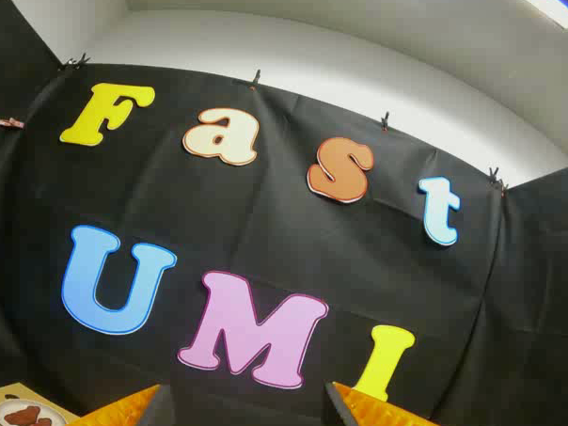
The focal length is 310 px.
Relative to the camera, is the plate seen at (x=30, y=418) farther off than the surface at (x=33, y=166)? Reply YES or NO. NO
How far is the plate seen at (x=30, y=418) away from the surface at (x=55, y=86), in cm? Estimated: 140.7 cm.
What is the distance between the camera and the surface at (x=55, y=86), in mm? Close to 952 mm.
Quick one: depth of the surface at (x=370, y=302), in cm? It's roughly 82.2 cm from the lens.
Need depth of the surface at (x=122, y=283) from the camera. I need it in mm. Approximately 719 mm.
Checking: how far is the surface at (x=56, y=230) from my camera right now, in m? Maybe 0.741 m.
